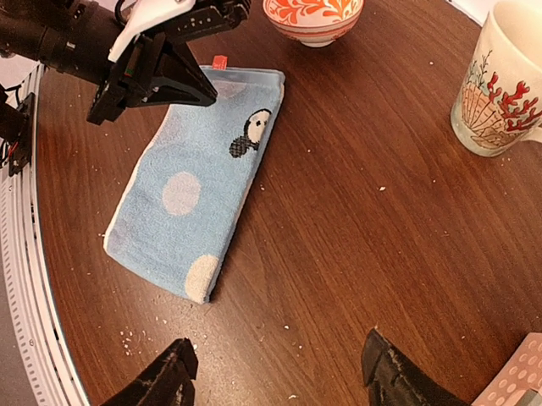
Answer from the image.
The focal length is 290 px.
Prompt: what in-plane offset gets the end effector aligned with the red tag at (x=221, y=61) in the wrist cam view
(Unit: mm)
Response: left by 68 millimeters, up by 116 millimeters

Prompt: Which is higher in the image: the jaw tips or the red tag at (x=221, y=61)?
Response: the red tag at (x=221, y=61)

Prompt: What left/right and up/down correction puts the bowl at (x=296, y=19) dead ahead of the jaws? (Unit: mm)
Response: right by 25 millimeters, up by 173 millimeters

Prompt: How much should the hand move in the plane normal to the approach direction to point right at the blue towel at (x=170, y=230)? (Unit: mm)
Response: left by 107 millimeters, down by 49 millimeters

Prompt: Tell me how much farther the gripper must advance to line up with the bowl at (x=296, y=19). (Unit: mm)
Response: 317 millimeters

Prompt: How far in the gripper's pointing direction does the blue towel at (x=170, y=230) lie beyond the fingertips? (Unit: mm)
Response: 176 millimeters

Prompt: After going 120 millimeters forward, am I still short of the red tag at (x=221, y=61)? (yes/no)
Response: yes

